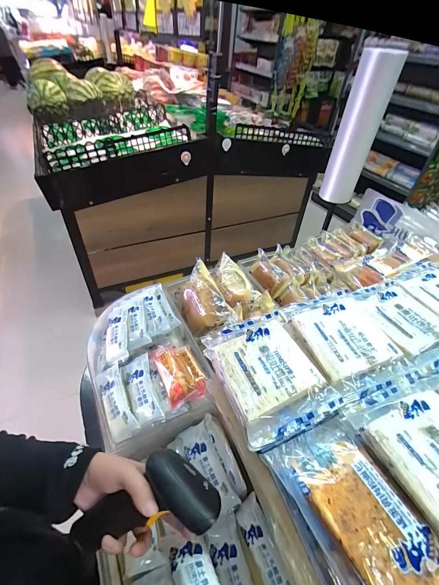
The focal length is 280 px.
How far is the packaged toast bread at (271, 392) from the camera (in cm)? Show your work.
Opposite edges: (246, 322), (298, 434)
Physical span ≈ 14.9 cm
Span in the image = √((298 - 246)² + (434 - 322)²) = 123 px
Depth = focal length · physical span / span in the image = 280 · 14.9 / 123 = 33.9 cm
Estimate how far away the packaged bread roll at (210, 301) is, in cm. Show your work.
Opposite edges: (196, 260), (236, 321)
Physical span ≈ 15.9 cm
Span in the image = √((236 - 196)² + (321 - 260)²) = 73 px
Depth = focal length · physical span / span in the image = 280 · 15.9 / 73 = 61.0 cm
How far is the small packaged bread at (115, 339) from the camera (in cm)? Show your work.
Opposite edges: (115, 307), (117, 362)
Physical span ≈ 10.6 cm
Span in the image = √((117 - 115)² + (362 - 307)²) = 55 px
Depth = focal length · physical span / span in the image = 280 · 10.6 / 55 = 54.0 cm
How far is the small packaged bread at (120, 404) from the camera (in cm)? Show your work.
Opposite edges: (103, 371), (127, 439)
Physical span ≈ 11.6 cm
Span in the image = √((127 - 103)² + (439 - 371)²) = 72 px
Depth = focal length · physical span / span in the image = 280 · 11.6 / 72 = 45.1 cm
